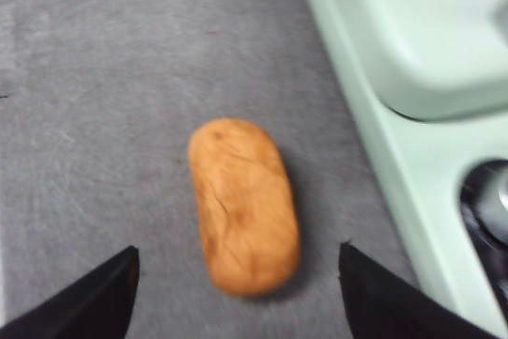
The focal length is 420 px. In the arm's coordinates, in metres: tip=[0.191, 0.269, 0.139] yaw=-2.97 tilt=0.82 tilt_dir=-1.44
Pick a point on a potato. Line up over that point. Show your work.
Potato: pixel (246, 214)
Spot straight below the gripper: (230, 296)
Error right in the picture ≈ 0.006 m
Error up in the picture ≈ 0.035 m
Picture right, in the arm's axes = (cos(yaw), sin(yaw)) = (cos(-2.97), sin(-2.97)) = (-0.985, -0.171)
Picture up, in the arm's axes = (-sin(yaw), cos(yaw)) = (0.171, -0.985)
Move = error right * picture right + error up * picture up = 0.006 * (-0.985, -0.171) + 0.035 * (0.171, -0.985) = (0.000, -0.036) m
Goal = tip + move = (0.191, 0.269) + (0.000, -0.036) = (0.191, 0.233) m
Length of the move = sqrt(0.000^2 + (-0.036)^2) = 0.036 m
Lined up before moving (within 0.02 m)? 0.036 >= 0.02, so no
